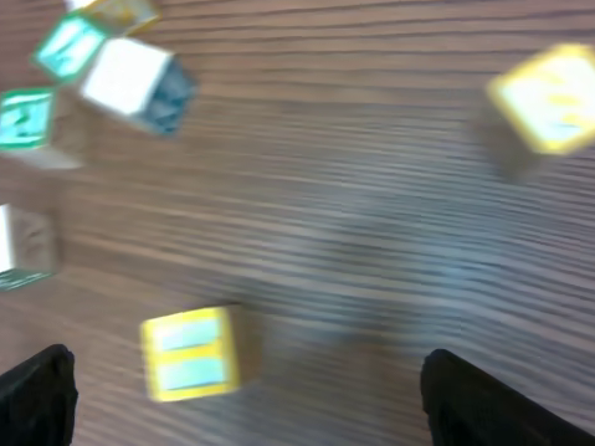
The small yellow-faced wooden letter cube near (x=190, y=354) is at a depth of 14 cm.
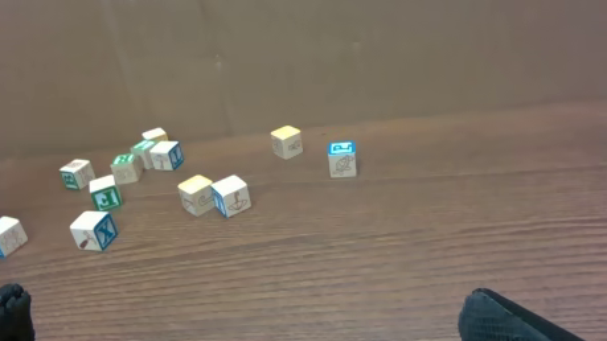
The cardboard wall near (x=368, y=7) is at a depth of 55 cm.
